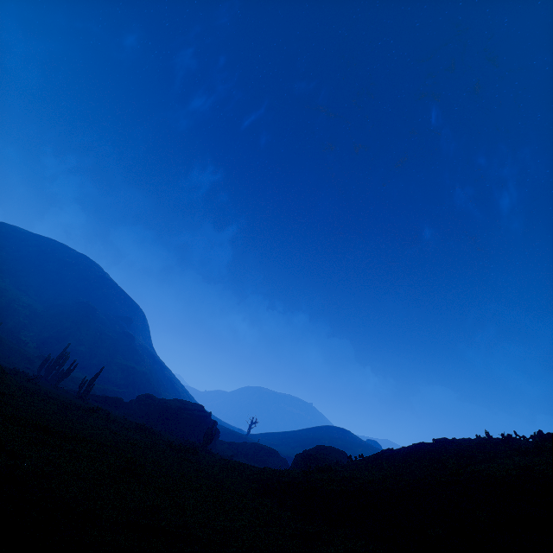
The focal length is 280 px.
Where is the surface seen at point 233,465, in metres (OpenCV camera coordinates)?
(-2.24, 9.91, 14.51)

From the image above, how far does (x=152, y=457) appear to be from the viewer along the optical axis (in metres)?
10.6

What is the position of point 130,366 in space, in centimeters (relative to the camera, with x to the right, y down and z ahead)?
(-3936, 2427, 7431)

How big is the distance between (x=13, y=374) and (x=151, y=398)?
873 inches

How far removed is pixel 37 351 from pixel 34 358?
41.9ft

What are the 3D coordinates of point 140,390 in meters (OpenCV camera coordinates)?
(-34.82, 29.07, 70.75)

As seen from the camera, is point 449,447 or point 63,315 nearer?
point 449,447

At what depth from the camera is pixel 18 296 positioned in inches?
2884

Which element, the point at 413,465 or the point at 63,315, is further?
the point at 63,315

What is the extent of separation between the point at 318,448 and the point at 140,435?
60.6 ft

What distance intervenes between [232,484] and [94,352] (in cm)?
7640

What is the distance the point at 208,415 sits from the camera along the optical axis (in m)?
43.7

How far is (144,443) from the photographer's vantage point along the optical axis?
13.8m

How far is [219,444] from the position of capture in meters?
48.9

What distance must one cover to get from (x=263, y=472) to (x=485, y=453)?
957 cm

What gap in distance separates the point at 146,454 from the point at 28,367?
52.1 m

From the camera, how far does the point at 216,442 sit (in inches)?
1939

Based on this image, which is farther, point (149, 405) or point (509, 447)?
point (149, 405)

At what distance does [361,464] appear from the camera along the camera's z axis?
13.8 meters

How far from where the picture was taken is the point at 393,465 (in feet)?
40.5

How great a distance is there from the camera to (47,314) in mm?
74625

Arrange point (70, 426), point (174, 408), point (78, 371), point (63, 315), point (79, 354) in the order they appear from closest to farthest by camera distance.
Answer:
point (70, 426), point (174, 408), point (78, 371), point (79, 354), point (63, 315)

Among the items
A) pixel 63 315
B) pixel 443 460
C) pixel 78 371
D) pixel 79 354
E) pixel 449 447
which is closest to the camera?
pixel 443 460
